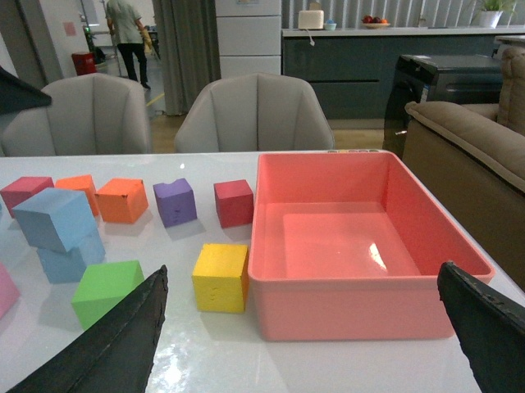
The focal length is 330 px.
Suppose the purple cube at <175, 200> is to be moved into the blue block at <55, 219>'s column of the photo. Is the needed shift toward the left?
Answer:
Yes.
If the image were displayed upside down on a monitor, which of the purple cube at <175, 200> or the yellow cube at <219, 276> would a viewer see further down the screen?
Answer:
The purple cube.
With x counting up from the image's left edge, would assigning the green cube at <107, 282>'s x to the yellow cube at <219, 276> by mistake give an x that is too small or too large?
Answer:
Too small.
If an object at the centre and the blue block at <55, 219> were listed from right to left, would the blue block at <55, 219> be listed before or after the centre object?
Answer:
After.
